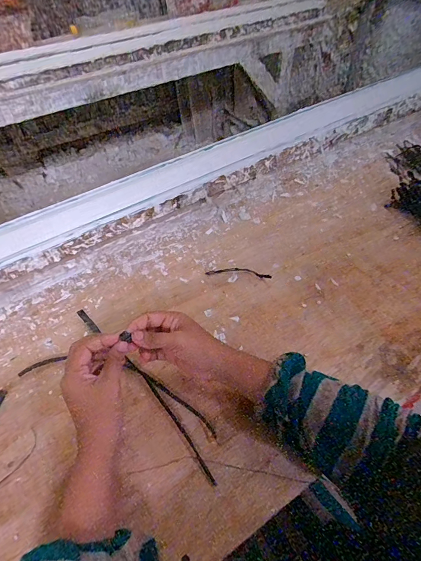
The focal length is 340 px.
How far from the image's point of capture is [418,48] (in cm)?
146.1

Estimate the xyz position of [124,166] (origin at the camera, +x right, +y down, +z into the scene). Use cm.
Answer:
(-60.5, -80.2, 239.9)

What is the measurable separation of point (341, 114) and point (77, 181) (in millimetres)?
1941

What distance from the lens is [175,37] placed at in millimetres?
1343

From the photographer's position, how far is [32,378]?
455 millimetres

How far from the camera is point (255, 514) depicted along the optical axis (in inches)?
13.74

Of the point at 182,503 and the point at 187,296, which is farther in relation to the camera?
the point at 187,296

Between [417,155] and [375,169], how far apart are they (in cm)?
11.9

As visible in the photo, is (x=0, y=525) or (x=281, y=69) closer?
(x=0, y=525)

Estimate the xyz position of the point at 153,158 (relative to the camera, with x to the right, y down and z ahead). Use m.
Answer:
(-0.412, -0.877, 2.445)

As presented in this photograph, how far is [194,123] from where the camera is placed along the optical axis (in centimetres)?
241.8

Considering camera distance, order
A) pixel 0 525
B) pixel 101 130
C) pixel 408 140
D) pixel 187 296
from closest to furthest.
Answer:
pixel 0 525 → pixel 187 296 → pixel 408 140 → pixel 101 130

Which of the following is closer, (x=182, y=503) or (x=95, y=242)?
(x=182, y=503)

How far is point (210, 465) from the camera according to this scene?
379mm

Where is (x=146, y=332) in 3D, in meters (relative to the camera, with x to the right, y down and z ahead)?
(-0.075, 0.061, 0.397)

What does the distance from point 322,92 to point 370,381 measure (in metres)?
2.063

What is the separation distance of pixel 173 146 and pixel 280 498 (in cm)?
246.3

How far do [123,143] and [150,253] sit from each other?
80.81 inches

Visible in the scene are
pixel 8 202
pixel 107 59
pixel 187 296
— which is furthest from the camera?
pixel 8 202

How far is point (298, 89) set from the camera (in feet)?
6.721

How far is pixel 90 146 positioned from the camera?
228.1 centimetres

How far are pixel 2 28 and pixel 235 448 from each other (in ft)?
5.605

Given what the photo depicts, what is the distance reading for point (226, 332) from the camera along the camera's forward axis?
491mm
